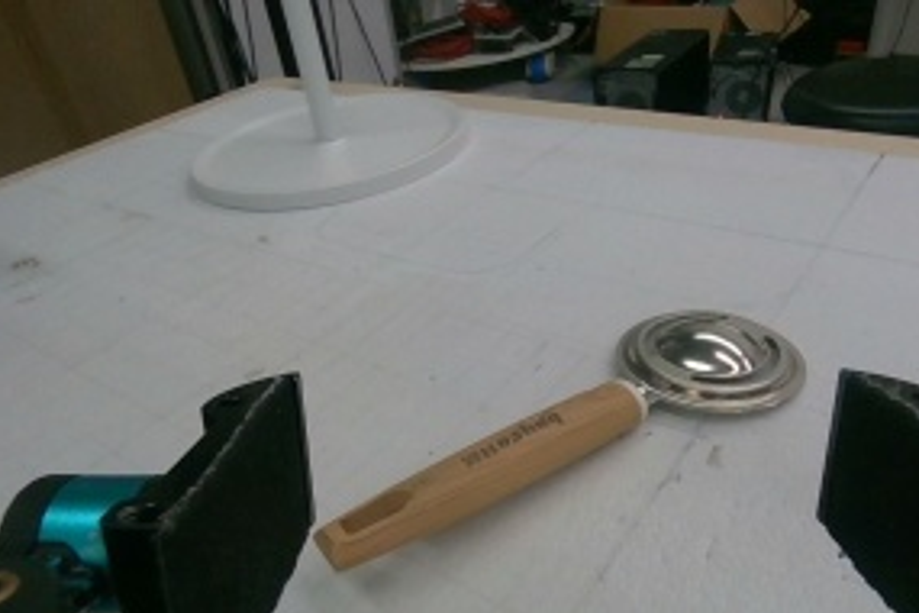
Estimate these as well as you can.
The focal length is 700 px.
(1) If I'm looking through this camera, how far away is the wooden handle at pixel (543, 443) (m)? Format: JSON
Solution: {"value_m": 0.23}
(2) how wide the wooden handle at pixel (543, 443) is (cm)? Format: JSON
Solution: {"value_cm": 2}
